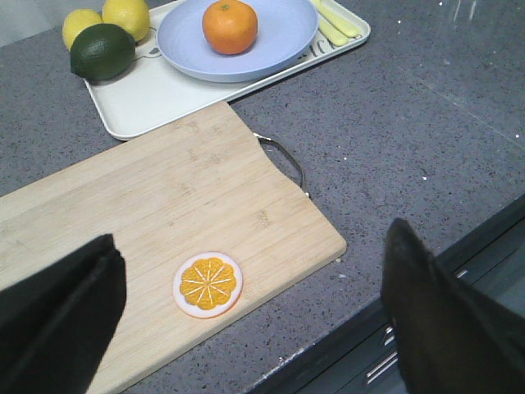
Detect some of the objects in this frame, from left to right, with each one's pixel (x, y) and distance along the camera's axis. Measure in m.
1. yellow lemon: [78, 20]; 0.552 m
2. white tray: [151, 94]; 0.522 m
3. wooden cutting board: [200, 181]; 0.407 m
4. orange slice coaster: [207, 285]; 0.332 m
5. orange fruit: [230, 27]; 0.513 m
6. light blue plate: [286, 28]; 0.591 m
7. yellow-green knife: [335, 37]; 0.558 m
8. yellow-green knife: [347, 28]; 0.568 m

